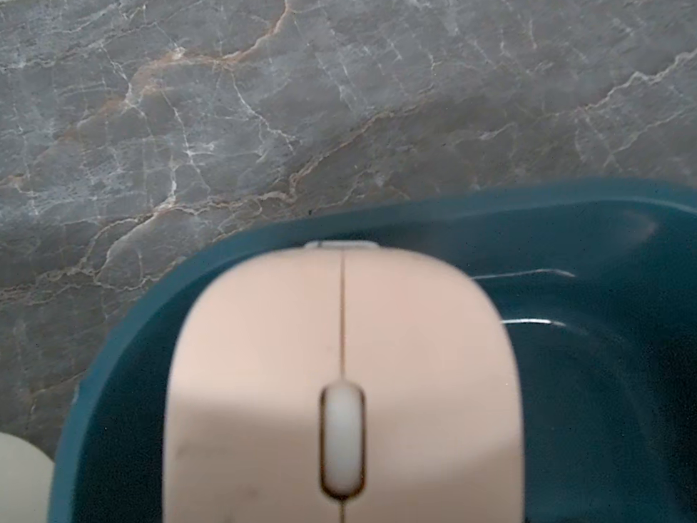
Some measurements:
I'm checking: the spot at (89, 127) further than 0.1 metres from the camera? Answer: yes
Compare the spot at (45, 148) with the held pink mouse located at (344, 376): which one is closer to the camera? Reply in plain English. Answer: Between the spot at (45, 148) and the held pink mouse located at (344, 376), the one closer to the camera is the held pink mouse located at (344, 376).
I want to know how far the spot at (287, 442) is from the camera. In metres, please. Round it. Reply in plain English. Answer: From where the picture was taken, the spot at (287, 442) is about 0.07 metres away.
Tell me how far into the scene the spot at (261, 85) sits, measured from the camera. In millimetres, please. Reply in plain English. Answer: Measured from the camera, the spot at (261, 85) is 197 millimetres away.
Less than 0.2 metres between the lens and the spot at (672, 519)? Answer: yes
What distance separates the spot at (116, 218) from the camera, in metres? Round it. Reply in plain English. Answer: From where the picture was taken, the spot at (116, 218) is about 0.19 metres away.
